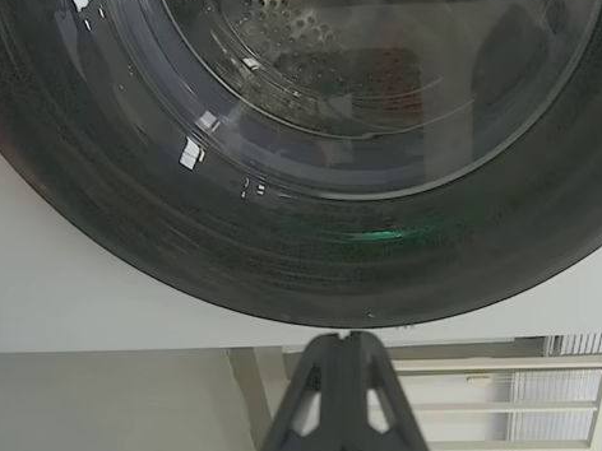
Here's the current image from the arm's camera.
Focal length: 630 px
1. Guess how far the surface at (524, 407) is from the lens. (Unit: centimeters)
180.6 cm
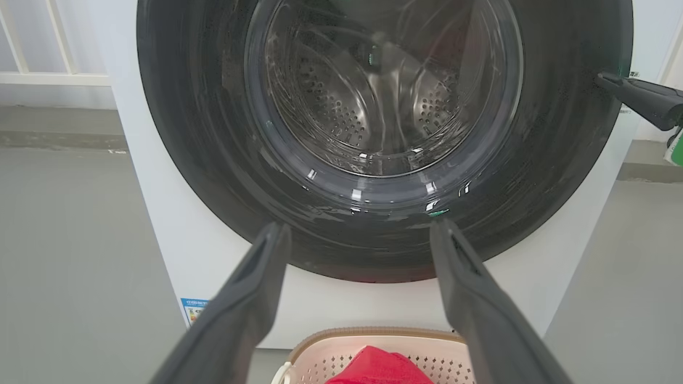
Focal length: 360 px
2. Guess how far the surface at (313, 261) is from the lens. (Unit: centimeters)
45.5 cm
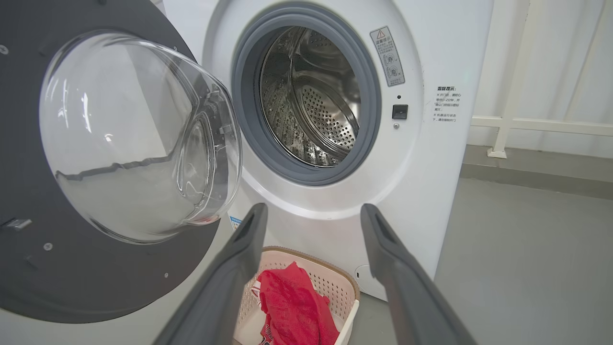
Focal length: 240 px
3. Guess how far the surface at (351, 128) is from the lens. (Unit: centimeters)
79.6 cm
